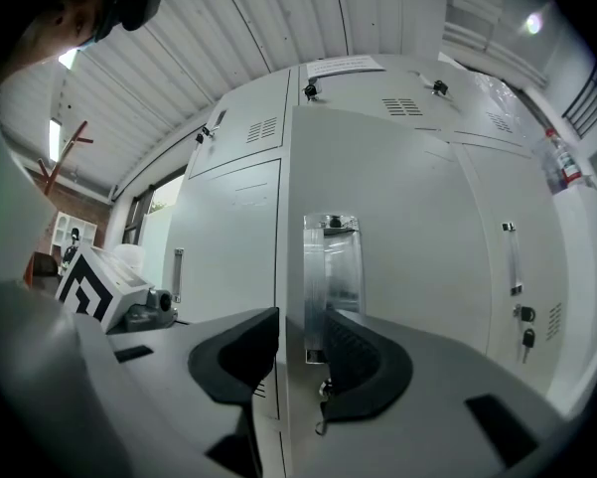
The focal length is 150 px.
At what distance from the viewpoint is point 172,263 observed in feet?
0.856

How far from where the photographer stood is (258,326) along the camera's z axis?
8.1 cm

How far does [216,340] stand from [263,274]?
140mm

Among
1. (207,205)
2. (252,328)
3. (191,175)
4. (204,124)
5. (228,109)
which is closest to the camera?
(252,328)

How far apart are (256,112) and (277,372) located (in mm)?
514

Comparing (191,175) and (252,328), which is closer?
(252,328)

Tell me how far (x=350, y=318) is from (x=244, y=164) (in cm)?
29.1

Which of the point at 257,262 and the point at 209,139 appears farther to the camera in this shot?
the point at 209,139

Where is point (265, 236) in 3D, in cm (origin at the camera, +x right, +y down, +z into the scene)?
(-4.6, -0.4, 20.8)

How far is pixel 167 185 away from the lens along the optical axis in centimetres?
186.8

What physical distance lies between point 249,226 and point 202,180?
0.639 ft

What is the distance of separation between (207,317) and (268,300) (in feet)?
0.399

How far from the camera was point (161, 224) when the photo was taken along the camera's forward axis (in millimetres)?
1608

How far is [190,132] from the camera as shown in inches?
51.24

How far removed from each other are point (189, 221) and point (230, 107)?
1.264ft

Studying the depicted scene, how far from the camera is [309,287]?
0.109 m

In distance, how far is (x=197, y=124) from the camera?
4.021 ft

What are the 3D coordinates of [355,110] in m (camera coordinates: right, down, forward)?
(0.106, -0.240, 0.218)

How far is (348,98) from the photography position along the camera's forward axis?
0.757 ft

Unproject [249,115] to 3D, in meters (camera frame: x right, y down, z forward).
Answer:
(-0.125, -0.312, 0.306)

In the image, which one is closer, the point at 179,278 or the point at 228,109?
the point at 179,278

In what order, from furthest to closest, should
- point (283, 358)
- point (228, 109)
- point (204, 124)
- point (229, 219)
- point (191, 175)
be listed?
point (204, 124)
point (228, 109)
point (191, 175)
point (229, 219)
point (283, 358)

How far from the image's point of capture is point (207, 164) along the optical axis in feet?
0.989
